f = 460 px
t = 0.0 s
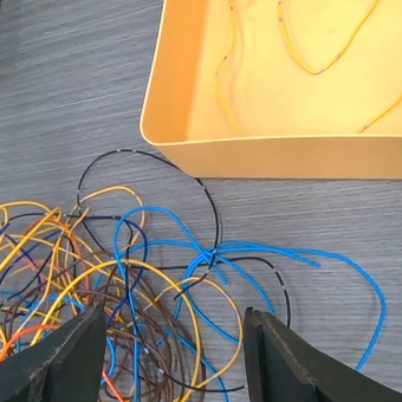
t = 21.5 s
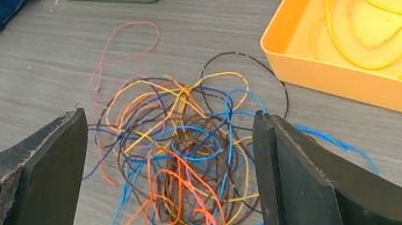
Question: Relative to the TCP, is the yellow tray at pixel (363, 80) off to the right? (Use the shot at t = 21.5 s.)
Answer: yes

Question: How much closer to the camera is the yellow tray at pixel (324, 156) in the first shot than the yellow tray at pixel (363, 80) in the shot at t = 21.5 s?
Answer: 15.2 centimeters

